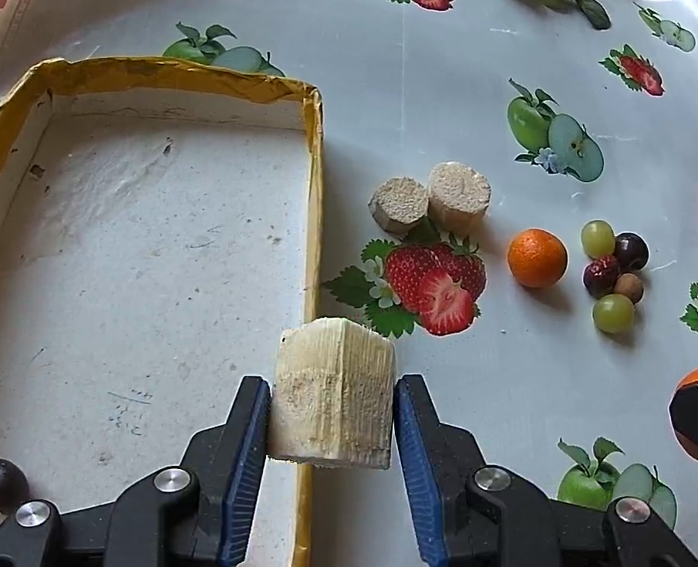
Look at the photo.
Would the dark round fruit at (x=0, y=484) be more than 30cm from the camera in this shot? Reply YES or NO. NO
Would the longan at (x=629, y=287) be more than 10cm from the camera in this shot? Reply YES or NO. YES
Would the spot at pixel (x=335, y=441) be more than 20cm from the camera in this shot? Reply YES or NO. NO
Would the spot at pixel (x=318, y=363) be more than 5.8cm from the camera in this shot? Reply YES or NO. YES
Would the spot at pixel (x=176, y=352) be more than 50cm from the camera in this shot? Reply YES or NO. NO
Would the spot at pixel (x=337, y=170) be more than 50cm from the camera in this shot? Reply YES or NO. NO
